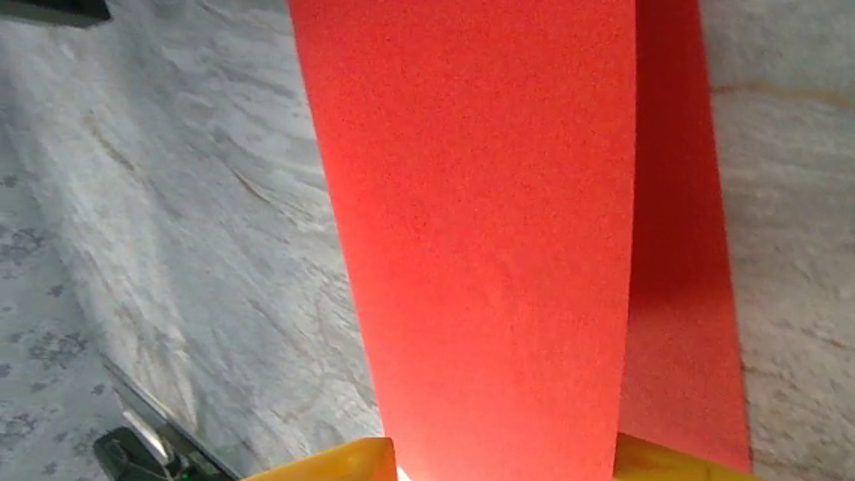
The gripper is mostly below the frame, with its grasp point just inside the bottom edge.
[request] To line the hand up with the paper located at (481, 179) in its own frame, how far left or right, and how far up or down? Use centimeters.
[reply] 0.1 left, 3.3 up
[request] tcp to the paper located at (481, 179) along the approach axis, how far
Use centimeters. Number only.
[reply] 4.0
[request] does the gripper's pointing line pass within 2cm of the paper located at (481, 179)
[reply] No.
